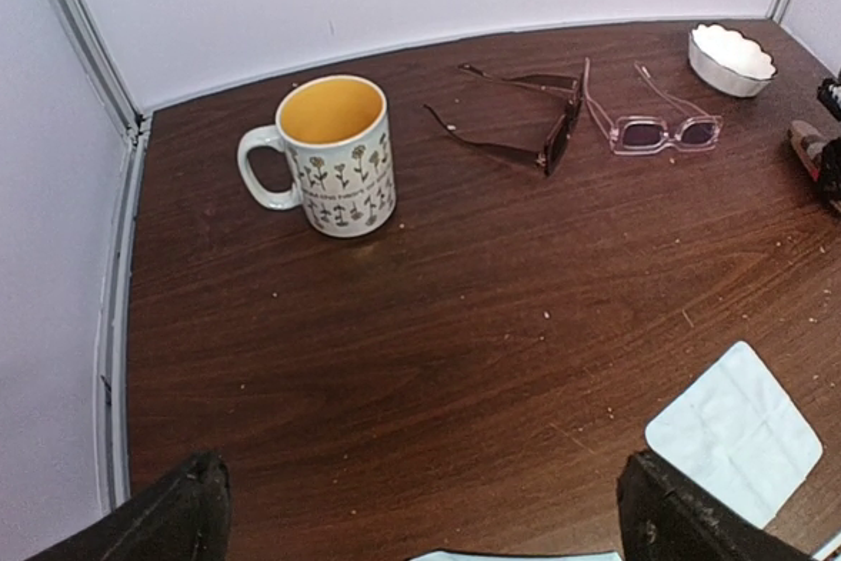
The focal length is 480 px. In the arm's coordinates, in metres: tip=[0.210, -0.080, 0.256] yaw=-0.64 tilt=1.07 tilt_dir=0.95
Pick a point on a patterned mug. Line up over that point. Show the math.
Patterned mug: pixel (329, 129)
Spot straight below the gripper: (437, 529)
Offset right in the picture ≈ -0.091 m
Offset up in the picture ≈ 0.310 m
Picture right, in the arm's axes = (cos(yaw), sin(yaw)) = (cos(-0.64), sin(-0.64)) = (0.802, -0.597)
Picture up, in the arm's axes = (-sin(yaw), cos(yaw)) = (0.597, 0.802)
Move = offset right · picture right + offset up · picture up = -0.091 · (0.802, -0.597) + 0.310 · (0.597, 0.802) = (0.112, 0.303) m
Goal = tip + move = (0.210, -0.080) + (0.112, 0.303) = (0.322, 0.223) m
Length of the move = √(0.112² + 0.303²) = 0.323 m
Lined up before moving (within 0.02 m)? 0.323 ≥ 0.02, so no
